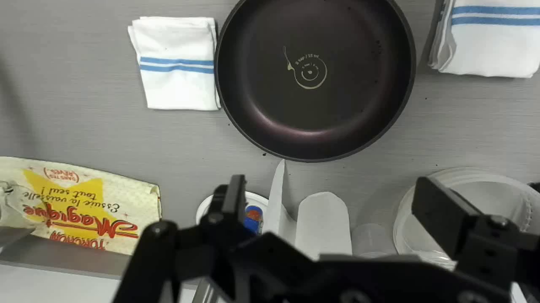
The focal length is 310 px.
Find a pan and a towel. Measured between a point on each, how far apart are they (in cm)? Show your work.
Pan: pixel (315, 56), depth ≈ 51.6 cm
Towel: pixel (173, 41), depth ≈ 54.6 cm
Difference in the image plane ≈ 24.9 cm
Depth difference = 54.6 - 51.6 = 3.0 cm
Distance = √(difference in the image plane² + depth difference²) = √(24.9² + 3.0²) = 25.1 cm
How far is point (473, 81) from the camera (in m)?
0.502
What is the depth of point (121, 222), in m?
0.798
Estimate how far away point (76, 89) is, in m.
0.634
